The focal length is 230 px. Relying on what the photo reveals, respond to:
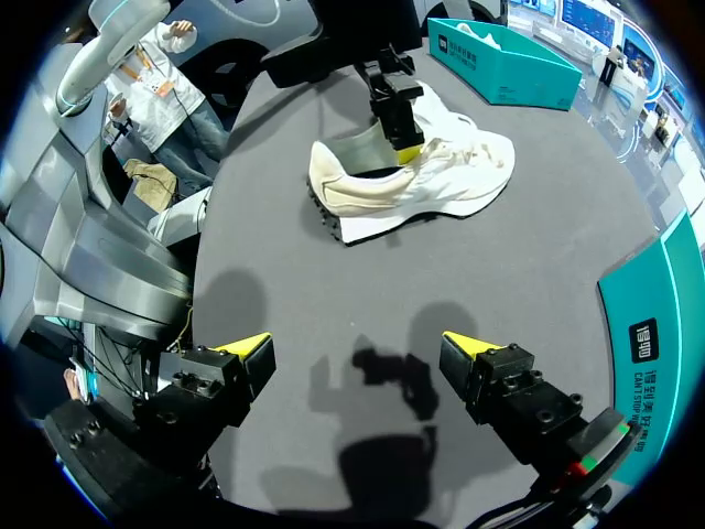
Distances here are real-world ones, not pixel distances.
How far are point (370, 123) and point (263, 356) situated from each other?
41.9 centimetres

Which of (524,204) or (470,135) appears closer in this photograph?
(470,135)

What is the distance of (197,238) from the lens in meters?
0.677

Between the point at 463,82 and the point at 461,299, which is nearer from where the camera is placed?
the point at 461,299

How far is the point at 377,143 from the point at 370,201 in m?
0.074

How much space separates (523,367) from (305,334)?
234 millimetres

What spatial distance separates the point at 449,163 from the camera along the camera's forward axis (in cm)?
22.5

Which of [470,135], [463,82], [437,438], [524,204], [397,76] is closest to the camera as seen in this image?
[397,76]

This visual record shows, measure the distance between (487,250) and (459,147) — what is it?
0.128 meters

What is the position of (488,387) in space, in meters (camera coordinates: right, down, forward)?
(0.048, 0.049, 0.065)

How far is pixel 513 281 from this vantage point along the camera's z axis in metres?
0.234

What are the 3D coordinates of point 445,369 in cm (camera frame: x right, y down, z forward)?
(4.6, 6.1, 10.5)

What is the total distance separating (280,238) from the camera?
31.7cm

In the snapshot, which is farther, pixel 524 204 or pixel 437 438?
pixel 524 204

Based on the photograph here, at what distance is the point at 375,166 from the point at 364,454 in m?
0.341

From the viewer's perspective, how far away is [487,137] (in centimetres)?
23.3

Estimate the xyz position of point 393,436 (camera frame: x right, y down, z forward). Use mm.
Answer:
(38, 196, 191)

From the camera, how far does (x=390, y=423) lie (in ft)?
0.653

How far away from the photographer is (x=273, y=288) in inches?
11.33

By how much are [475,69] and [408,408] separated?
63.8cm

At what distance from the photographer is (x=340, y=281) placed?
276 mm

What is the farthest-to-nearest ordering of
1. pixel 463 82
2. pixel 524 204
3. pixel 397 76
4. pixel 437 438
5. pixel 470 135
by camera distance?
pixel 463 82, pixel 524 204, pixel 470 135, pixel 437 438, pixel 397 76

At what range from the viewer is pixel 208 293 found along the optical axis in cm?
30.3
